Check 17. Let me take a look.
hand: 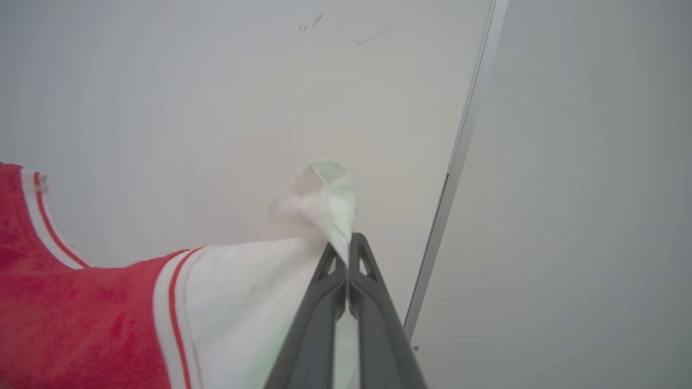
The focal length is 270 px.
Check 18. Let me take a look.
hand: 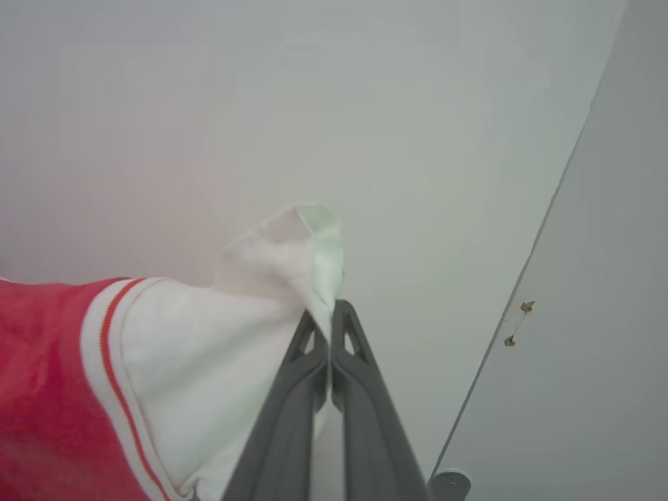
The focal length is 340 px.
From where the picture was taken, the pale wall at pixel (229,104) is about 24 centimeters away.
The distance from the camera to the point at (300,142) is 24 centimeters.
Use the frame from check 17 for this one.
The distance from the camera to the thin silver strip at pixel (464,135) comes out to 39 centimeters.
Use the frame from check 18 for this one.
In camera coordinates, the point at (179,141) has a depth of 24 centimeters.
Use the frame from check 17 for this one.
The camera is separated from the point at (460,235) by 42 centimeters.
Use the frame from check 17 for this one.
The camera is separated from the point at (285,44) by 37 centimeters.
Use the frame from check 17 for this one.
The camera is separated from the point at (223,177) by 39 centimeters.
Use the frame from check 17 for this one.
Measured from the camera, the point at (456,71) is 38 centimeters away.
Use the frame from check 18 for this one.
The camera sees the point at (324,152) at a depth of 24 centimeters.
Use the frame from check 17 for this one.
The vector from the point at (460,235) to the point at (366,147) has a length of 20 centimeters.
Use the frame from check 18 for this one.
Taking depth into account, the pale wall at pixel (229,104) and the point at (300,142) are 6 centimeters apart.
